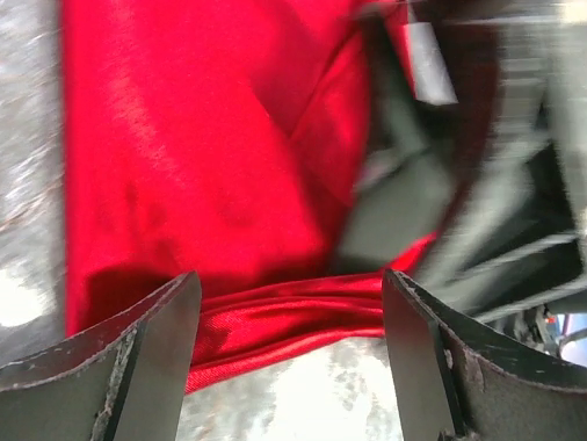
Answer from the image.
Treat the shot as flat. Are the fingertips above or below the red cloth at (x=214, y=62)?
below
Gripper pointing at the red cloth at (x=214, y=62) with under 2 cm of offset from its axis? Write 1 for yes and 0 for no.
0
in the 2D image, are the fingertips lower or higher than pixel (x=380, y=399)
higher
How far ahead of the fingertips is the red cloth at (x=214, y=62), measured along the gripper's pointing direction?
8.7 cm
